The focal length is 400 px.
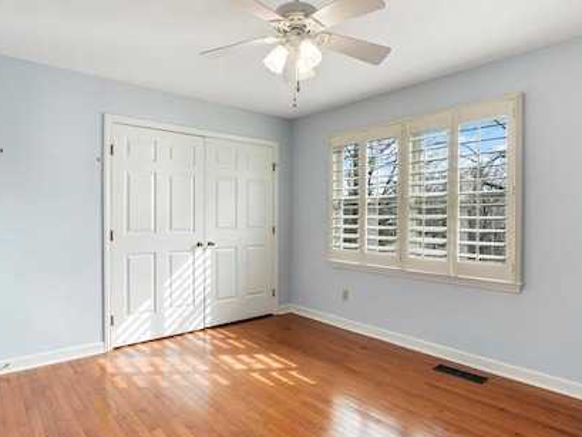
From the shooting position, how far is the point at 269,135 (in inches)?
197

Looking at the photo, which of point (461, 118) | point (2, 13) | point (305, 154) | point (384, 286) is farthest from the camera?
point (305, 154)

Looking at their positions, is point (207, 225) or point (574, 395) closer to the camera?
point (574, 395)

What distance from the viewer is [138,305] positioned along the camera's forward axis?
13.1 feet

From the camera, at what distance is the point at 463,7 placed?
237 cm

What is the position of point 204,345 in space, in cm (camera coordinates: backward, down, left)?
(-395, 125, 86)

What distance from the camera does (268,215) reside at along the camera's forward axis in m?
5.06

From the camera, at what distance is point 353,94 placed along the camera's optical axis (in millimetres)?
4112

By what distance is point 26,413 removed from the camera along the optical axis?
2598 millimetres

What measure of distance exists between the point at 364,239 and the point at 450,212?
1.05 meters

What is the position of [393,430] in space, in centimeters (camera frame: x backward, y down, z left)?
(-238, 127, -62)

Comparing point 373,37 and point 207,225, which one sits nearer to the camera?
point 373,37

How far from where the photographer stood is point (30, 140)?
11.0 ft

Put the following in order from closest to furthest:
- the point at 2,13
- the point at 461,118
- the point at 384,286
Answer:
the point at 2,13 → the point at 461,118 → the point at 384,286

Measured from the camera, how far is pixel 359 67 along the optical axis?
3.33 meters

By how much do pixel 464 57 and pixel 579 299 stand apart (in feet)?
6.60

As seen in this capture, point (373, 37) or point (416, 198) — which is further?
point (416, 198)

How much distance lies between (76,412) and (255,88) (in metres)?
3.07

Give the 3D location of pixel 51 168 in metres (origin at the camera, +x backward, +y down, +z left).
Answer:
(-3.47, -0.44, 2.07)

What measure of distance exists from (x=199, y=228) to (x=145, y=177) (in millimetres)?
811

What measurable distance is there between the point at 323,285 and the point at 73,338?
2.63 metres

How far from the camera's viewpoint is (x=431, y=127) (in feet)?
11.7

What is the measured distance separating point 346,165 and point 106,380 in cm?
309
